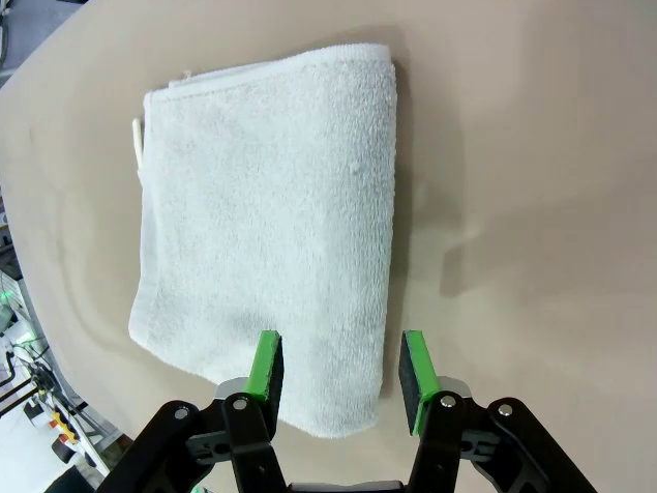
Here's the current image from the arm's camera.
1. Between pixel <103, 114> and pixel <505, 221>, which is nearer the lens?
pixel <505, 221>
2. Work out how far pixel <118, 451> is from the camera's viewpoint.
1.593 m
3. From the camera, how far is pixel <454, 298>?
0.173 m
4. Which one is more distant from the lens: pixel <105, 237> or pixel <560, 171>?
pixel <105, 237>
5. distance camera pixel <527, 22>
0.117 m
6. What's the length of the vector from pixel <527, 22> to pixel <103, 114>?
0.300 m
